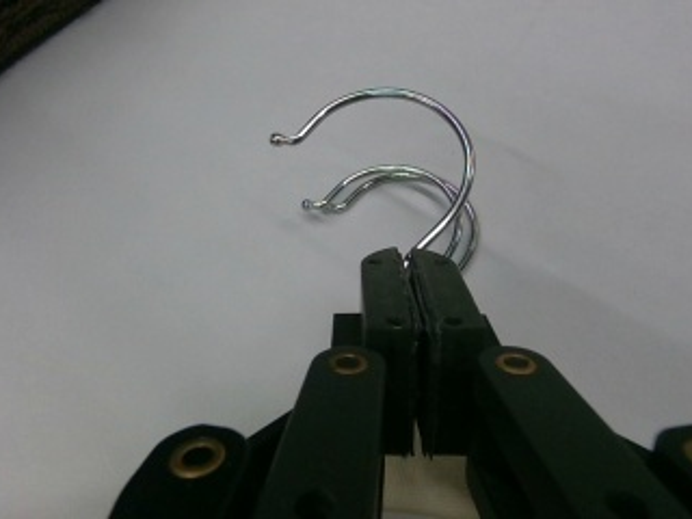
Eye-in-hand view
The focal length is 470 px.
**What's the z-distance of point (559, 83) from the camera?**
0.167 m

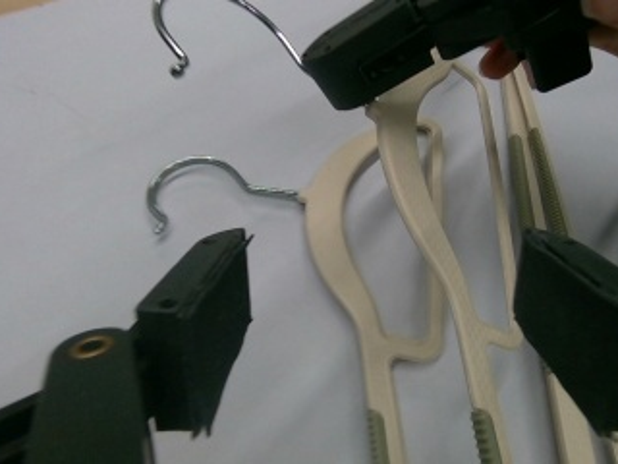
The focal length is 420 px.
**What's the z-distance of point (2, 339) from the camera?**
0.180 m

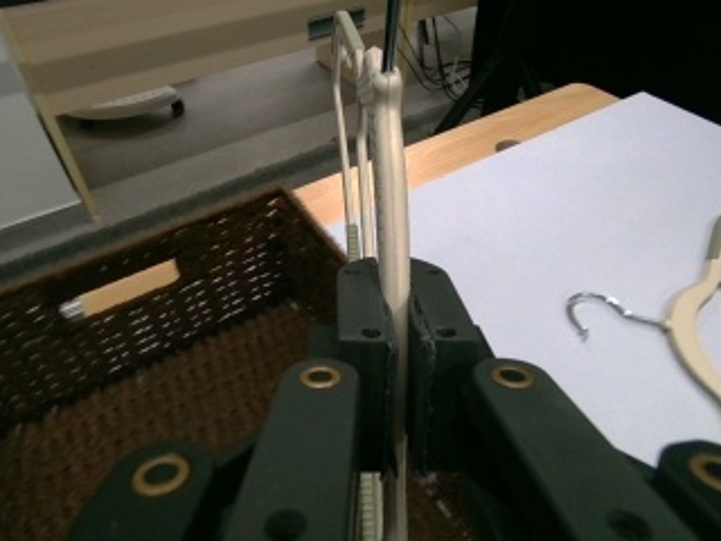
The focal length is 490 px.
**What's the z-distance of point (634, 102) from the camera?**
0.715 m

